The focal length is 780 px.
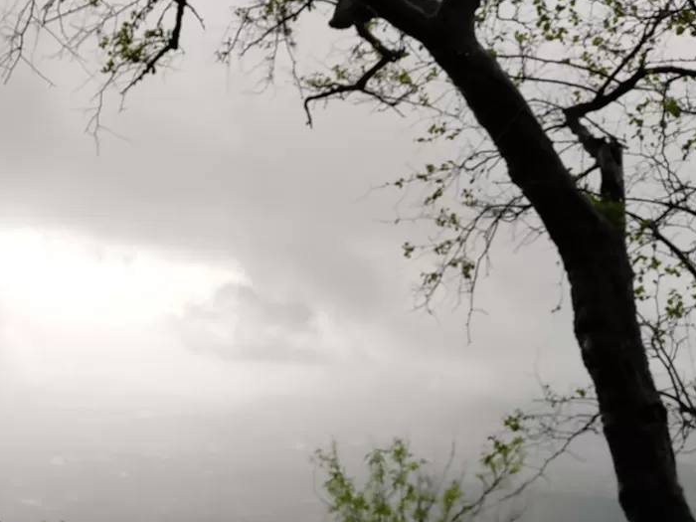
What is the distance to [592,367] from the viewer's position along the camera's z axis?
25.7 feet

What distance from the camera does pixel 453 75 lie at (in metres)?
7.95

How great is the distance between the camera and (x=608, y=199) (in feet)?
29.4

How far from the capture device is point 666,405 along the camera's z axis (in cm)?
797

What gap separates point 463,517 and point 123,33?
906 centimetres

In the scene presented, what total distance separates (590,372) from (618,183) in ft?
7.79

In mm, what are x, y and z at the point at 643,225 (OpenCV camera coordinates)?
(2801, -310, 8214)

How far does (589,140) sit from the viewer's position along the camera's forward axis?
30.6ft

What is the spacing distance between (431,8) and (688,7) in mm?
2520

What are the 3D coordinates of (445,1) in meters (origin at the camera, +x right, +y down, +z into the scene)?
(0.88, -2.48, 8.04)

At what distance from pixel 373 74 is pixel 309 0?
1263 mm

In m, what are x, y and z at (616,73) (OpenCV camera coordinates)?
(2.60, -1.83, 8.52)

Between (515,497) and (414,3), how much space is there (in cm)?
793

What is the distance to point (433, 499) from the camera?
1279 centimetres

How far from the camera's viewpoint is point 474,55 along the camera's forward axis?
7.87 m

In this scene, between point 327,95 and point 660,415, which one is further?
point 327,95

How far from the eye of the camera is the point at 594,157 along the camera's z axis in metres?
9.31

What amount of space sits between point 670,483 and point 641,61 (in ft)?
13.4

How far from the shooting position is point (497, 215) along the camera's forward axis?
8955 millimetres
